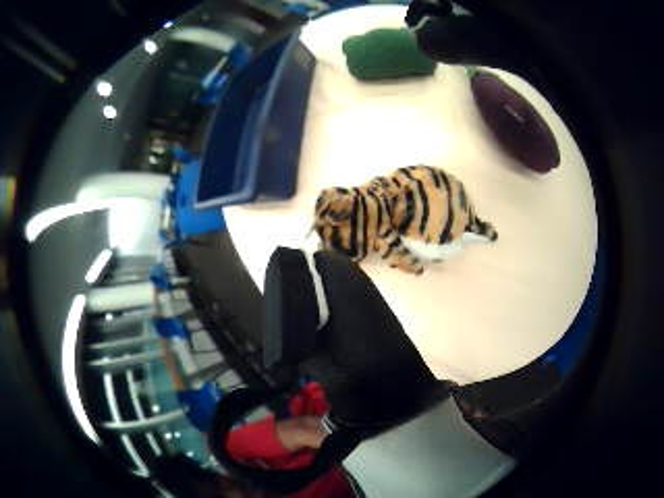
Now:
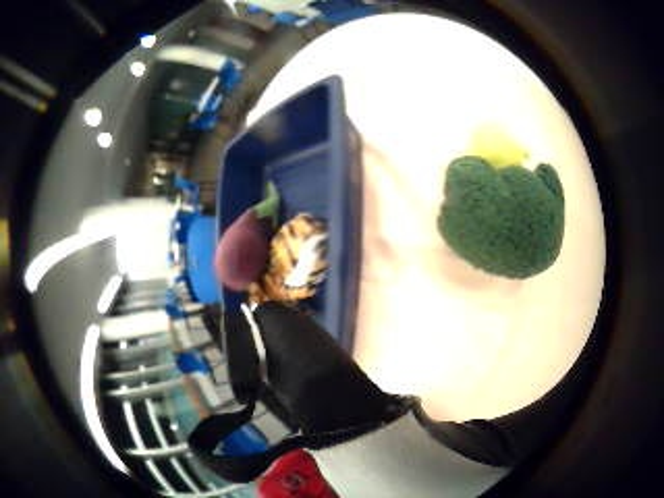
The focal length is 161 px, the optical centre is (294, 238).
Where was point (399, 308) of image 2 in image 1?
[335, 124]
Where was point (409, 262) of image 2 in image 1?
[339, 95]
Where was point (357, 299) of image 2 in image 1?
[304, 132]
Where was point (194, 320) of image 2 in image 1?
[178, 293]
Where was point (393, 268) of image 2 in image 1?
[328, 103]
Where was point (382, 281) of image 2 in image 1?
[321, 112]
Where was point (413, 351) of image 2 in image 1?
[358, 157]
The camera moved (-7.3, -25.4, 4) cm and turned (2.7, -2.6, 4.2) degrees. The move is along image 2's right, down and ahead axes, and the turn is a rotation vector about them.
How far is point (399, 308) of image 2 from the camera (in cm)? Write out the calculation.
Match in image 1: (335, 124)
Lens distortion: too large to triangulate
Depth ≈ 17.0 cm
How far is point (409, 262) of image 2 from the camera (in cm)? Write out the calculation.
Match in image 1: (339, 95)
Lens distortion: too large to triangulate
Depth ≈ 16.4 cm
